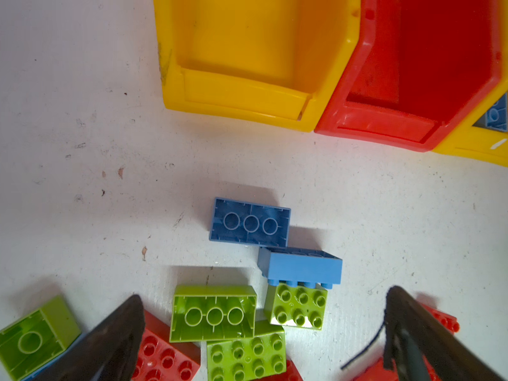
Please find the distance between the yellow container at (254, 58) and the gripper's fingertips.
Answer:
approximately 19.3 cm
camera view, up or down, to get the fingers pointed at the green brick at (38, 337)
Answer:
down
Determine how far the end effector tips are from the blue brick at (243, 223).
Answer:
approximately 8.1 cm
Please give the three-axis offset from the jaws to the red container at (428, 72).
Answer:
right 17.4 cm, then up 8.8 cm, then forward 16.2 cm
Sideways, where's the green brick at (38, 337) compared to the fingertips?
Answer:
left 13.6 cm
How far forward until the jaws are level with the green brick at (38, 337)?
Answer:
approximately 2.4 cm
